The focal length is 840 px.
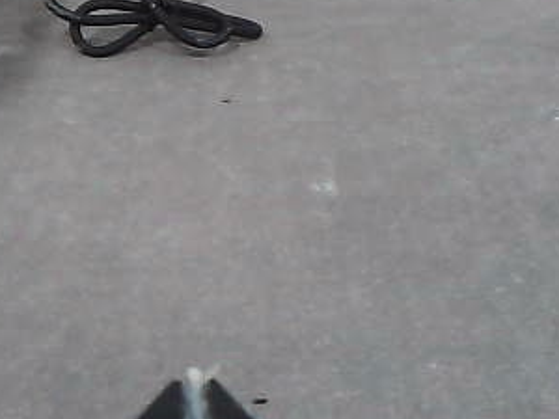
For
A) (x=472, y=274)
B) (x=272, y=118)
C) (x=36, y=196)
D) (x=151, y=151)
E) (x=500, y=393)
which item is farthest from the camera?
(x=272, y=118)

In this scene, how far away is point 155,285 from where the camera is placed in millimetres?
340

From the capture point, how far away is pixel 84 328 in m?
0.314

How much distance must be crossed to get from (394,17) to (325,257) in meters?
0.319

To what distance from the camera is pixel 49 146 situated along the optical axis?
435mm

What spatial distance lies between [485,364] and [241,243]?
0.378ft

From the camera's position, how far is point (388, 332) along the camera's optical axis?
12.89 inches

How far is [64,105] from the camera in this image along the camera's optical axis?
0.478 m

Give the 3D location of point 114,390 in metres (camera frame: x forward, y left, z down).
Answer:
(0.288, 0.058, 0.063)

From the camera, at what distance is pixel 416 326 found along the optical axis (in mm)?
331

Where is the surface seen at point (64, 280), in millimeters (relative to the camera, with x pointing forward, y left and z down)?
(338, 88, 29)

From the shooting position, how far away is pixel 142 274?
345 millimetres

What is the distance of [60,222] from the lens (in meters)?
0.373

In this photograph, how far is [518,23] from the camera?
636 millimetres

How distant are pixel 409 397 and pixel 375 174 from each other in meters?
0.159

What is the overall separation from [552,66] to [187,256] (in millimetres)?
320

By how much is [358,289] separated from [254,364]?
64 mm

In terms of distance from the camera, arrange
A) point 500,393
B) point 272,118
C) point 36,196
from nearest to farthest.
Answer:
point 500,393, point 36,196, point 272,118

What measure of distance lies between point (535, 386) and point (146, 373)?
0.139 metres

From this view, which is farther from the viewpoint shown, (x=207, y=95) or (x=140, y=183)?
(x=207, y=95)

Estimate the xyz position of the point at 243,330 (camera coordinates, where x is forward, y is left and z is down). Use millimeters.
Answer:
(322, 14, 47)

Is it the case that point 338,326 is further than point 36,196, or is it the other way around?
point 36,196

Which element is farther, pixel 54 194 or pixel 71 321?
pixel 54 194
